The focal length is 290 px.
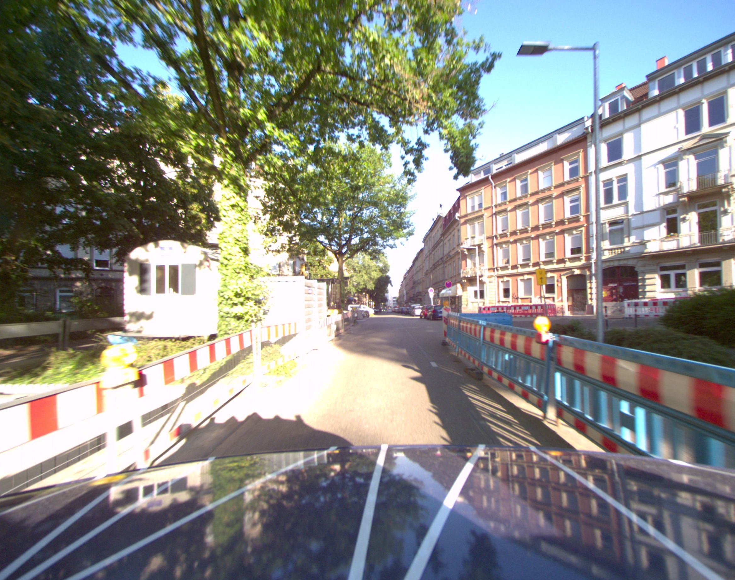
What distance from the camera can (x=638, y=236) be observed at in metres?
20.2

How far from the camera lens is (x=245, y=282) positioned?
618 cm

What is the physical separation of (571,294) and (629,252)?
509 cm

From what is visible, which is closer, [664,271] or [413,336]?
[413,336]

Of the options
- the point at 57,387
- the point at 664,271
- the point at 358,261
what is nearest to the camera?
the point at 57,387

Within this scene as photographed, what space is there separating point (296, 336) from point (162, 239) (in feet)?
47.2

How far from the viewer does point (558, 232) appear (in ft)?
81.8

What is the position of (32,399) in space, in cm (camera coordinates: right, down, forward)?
(-536, 178, 491)

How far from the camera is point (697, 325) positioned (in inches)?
296

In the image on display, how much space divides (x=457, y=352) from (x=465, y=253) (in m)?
27.7

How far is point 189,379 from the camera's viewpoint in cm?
344

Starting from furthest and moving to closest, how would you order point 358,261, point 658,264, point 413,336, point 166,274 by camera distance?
point 358,261 > point 658,264 > point 413,336 > point 166,274

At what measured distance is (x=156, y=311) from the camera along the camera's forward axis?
24.8 feet

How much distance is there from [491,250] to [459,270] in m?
5.88

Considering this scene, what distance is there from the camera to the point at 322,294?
409 inches

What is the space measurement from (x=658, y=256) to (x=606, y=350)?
20.7 m

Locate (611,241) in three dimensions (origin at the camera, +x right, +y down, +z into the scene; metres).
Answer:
(19.58, -3.85, 22.05)

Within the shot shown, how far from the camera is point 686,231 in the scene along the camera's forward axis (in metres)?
18.0

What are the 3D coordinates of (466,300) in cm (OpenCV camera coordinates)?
(1173, 130, 3331)

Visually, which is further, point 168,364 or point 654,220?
point 654,220

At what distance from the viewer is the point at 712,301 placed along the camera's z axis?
7.61 meters

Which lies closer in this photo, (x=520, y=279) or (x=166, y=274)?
(x=166, y=274)

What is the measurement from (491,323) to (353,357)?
4795 millimetres
